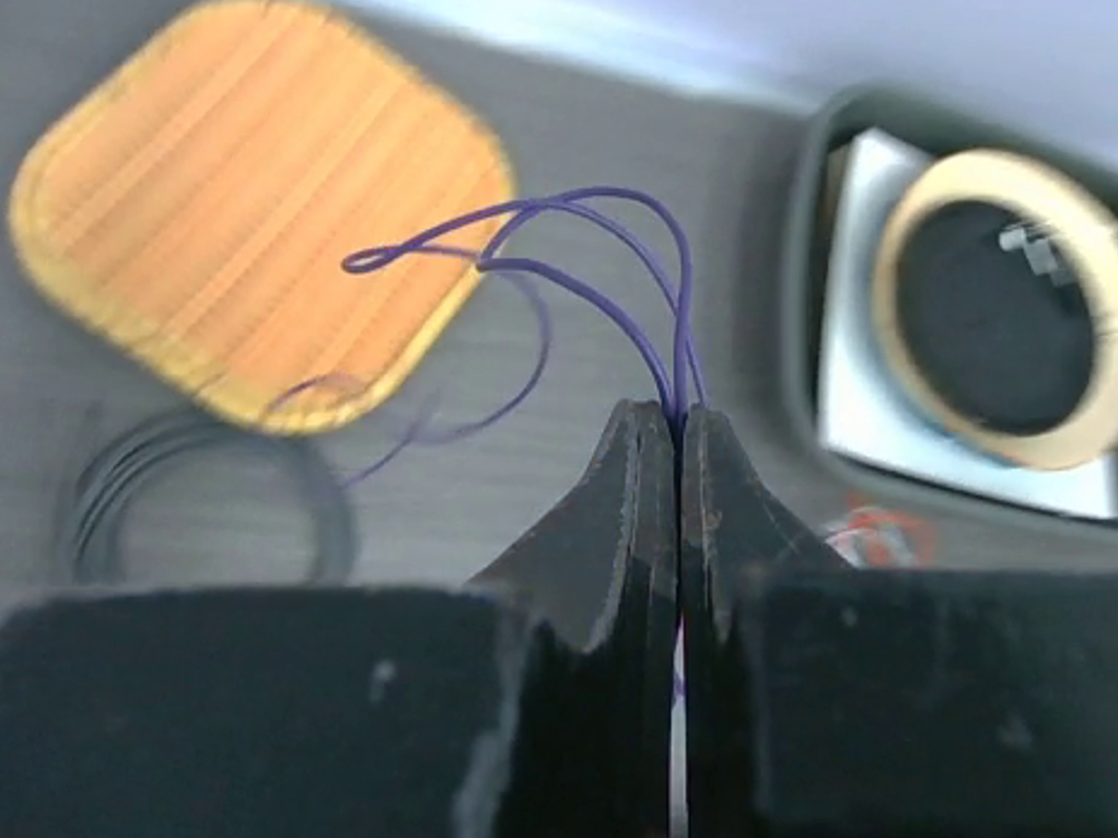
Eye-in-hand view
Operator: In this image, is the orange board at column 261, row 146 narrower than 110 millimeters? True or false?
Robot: false
